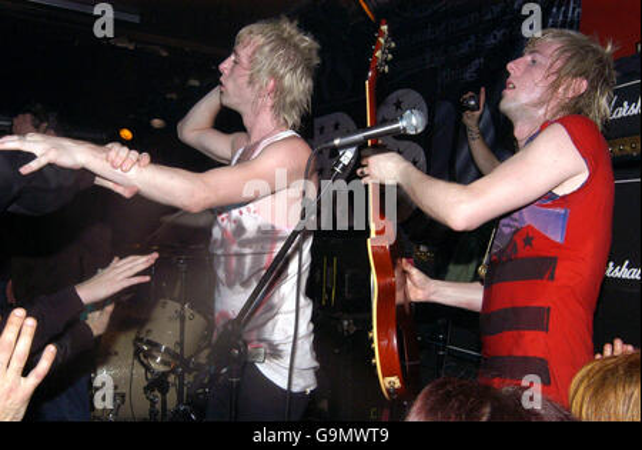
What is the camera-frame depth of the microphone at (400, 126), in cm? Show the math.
Edge pixels: (317, 147), (427, 124)
Physical span parallel to the image plane ≈ 32.1 cm
Apparent span = √((427 − 317)² + (147 − 124)²) = 112 px
Focal length ≈ 490 px
Depth = focal length × physical span ÷ apparent span = 490 × 32.1 ÷ 112 = 140.4 cm
